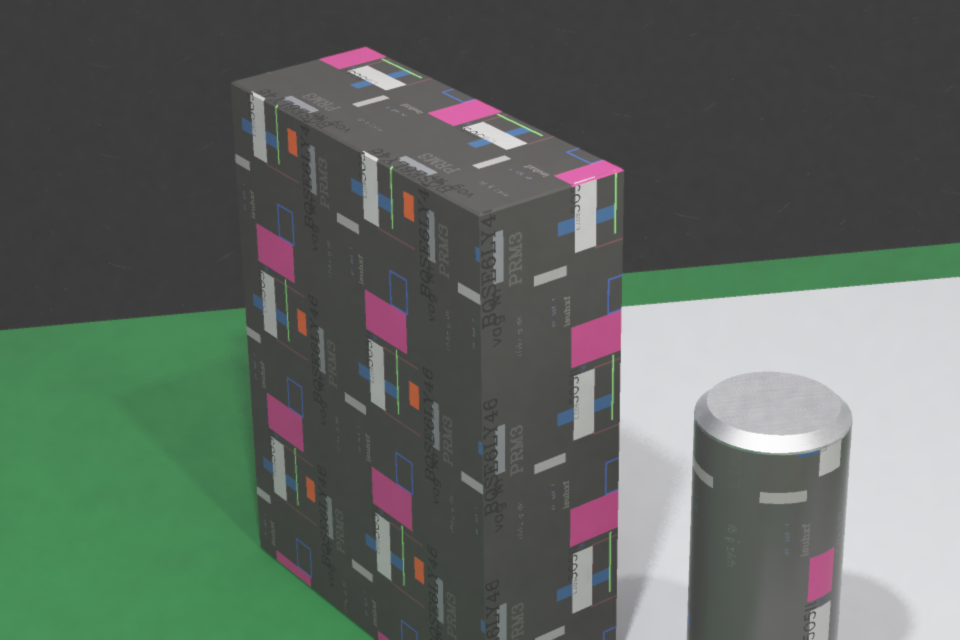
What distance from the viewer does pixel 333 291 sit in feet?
2.755

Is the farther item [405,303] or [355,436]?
[355,436]

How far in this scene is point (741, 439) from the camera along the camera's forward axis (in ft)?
2.494

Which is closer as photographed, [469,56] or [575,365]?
[575,365]

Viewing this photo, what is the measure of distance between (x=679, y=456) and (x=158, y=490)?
0.227 m

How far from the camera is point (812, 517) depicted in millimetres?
770

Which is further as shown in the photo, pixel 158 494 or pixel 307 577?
pixel 158 494

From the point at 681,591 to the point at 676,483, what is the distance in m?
0.084

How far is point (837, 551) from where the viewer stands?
78.8 centimetres

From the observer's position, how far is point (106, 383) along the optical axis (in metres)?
1.081

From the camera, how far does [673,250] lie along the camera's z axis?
2921 mm

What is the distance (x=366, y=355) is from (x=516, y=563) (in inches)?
3.64

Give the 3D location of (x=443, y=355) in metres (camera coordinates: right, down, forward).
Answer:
(-0.012, 0.012, 0.790)

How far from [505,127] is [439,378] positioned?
0.093 metres

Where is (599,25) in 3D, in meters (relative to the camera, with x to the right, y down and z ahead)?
(0.190, -0.469, 3.681)

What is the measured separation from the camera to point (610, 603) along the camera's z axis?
33.71 inches

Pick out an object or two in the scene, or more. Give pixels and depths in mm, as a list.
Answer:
- box (431, 353): 796 mm

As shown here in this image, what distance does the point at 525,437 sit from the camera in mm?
797
